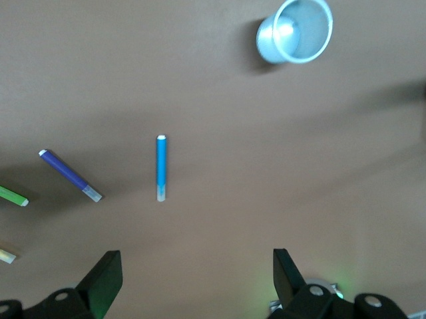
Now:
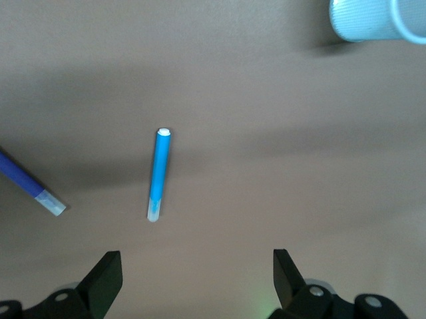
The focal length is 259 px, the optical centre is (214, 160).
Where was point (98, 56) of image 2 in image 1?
[115, 95]
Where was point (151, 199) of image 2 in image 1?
[158, 185]
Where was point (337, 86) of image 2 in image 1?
[274, 92]
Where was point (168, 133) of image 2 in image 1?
[164, 138]
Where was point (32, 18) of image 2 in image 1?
[78, 78]
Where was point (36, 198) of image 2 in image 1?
[83, 190]
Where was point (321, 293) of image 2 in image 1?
on the gripper
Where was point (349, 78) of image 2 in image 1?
[281, 86]
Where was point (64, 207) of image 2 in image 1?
[100, 196]
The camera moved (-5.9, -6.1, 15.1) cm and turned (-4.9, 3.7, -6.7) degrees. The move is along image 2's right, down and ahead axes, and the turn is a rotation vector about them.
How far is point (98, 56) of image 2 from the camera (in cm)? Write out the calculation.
Same point in image 1: (115, 95)
Lens distortion: small
Corrected for the turn = (115, 95) rotated by (4.9, -3.7, 6.7) degrees = (102, 56)
Shift in x = 102 - 98 = 4 px, too small to triangulate
Depth by eye ≈ 27.4 cm
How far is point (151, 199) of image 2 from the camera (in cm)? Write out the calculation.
Same point in image 1: (158, 185)
Lens distortion: small
Corrected for the turn = (158, 185) rotated by (4.9, -3.7, 6.7) degrees = (139, 155)
Shift in y = 155 - 199 = -44 px
Pixels from centre = 155 - 160 = -5 px
Depth = (focal length * move down - pixels from centre * move ahead) / shift = (259 * (-6.1) - (-5) * 15.1) / (-44) = (-1579.9 - (-75.5)) / (-44) = -1504.4 / (-44) = 34.2 cm
